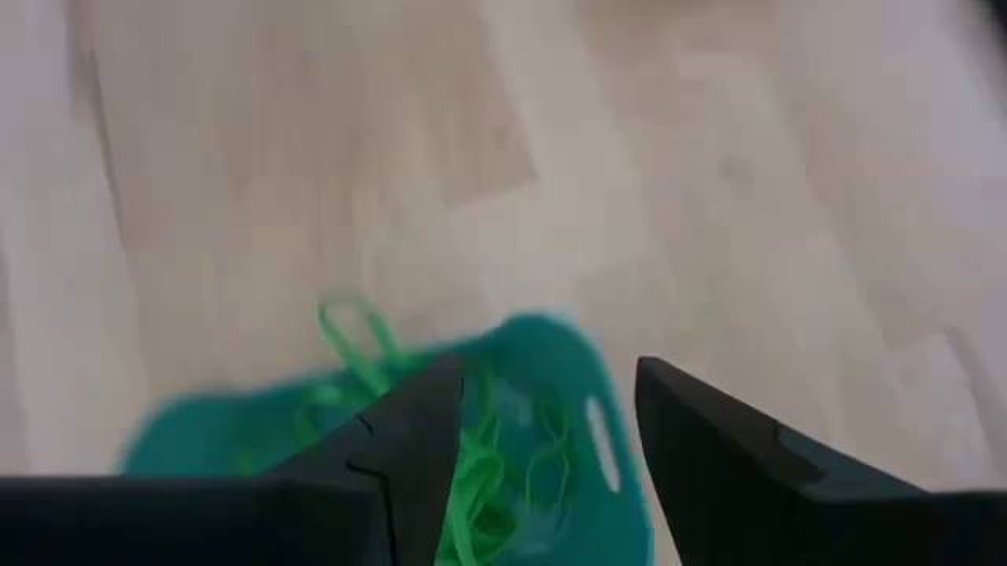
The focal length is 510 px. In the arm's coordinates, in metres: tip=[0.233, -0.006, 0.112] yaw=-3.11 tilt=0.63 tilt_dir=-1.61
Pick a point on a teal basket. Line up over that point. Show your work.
Teal basket: pixel (543, 359)
Where the gripper would land: (519, 399)
Offset right in the picture ≈ 0.009 m
Offset up in the picture ≈ 0.016 m
Picture right, in the arm's axes = (cos(yaw), sin(yaw)) = (cos(-3.11), sin(-3.11)) = (-1.000, -0.032)
Picture up, in the arm's axes = (-sin(yaw), cos(yaw)) = (0.032, -1.000)
Move = offset right · picture right + offset up · picture up = 0.009 · (-1.000, -0.032) + 0.016 · (0.032, -1.000) = (-0.008, -0.016) m
Goal = tip + move = (0.233, -0.006) + (-0.008, -0.016) = (0.225, -0.022) m
Distance to move = √((-0.008)² + (-0.016)²) = 0.018 m
Lined up before moving (within 0.02 m)? 0.018 < 0.02, so yes
